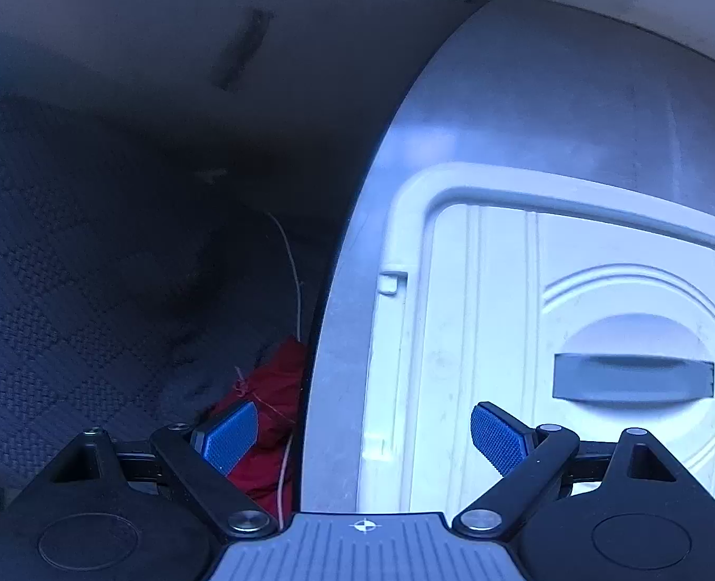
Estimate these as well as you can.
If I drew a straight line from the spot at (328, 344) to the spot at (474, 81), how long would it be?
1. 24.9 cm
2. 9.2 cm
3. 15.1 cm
1. 24.9 cm
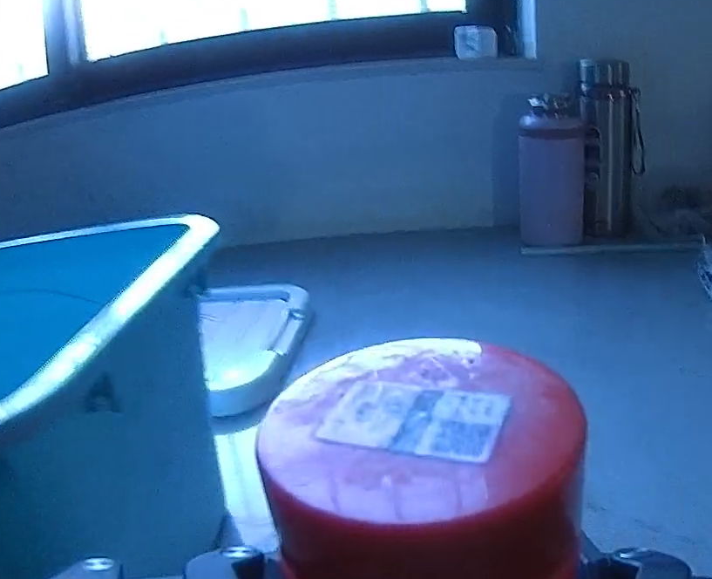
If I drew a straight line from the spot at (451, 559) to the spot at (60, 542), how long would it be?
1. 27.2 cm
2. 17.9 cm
2. 17.9 cm
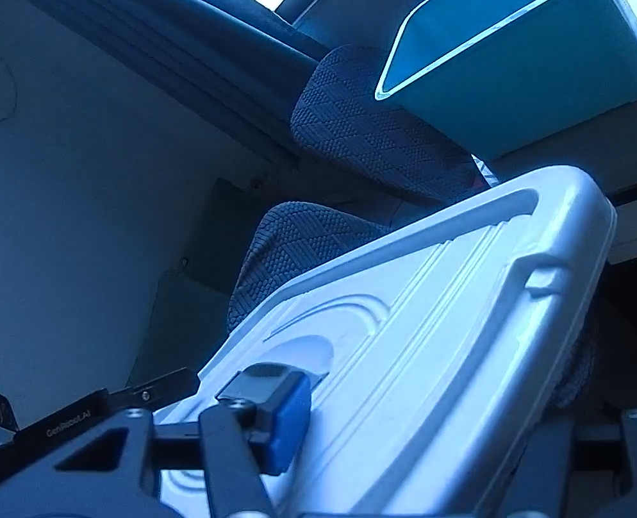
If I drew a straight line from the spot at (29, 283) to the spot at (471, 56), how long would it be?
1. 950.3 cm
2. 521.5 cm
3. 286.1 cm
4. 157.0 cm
4. 157.0 cm
